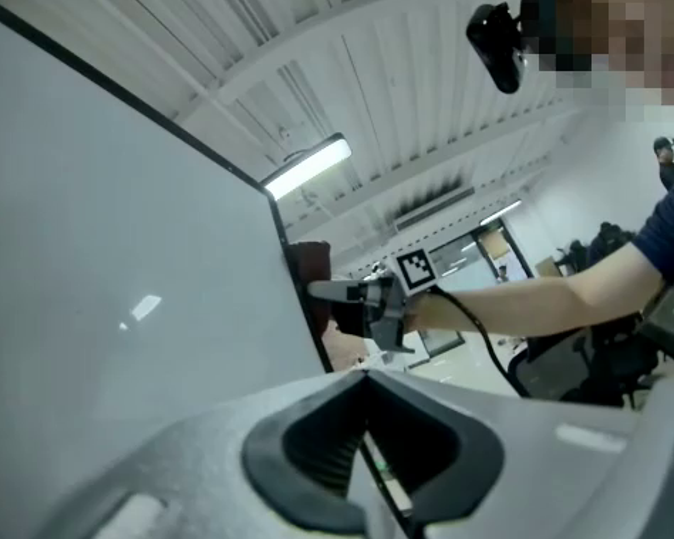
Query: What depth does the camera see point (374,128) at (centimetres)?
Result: ~169.1 centimetres
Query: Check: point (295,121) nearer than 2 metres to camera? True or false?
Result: true
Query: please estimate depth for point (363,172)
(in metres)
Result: ~2.220 metres
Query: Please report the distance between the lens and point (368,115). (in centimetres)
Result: ~154.5 centimetres
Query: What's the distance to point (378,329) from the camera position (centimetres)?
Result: ~28.8 centimetres
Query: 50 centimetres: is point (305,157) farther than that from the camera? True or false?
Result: true
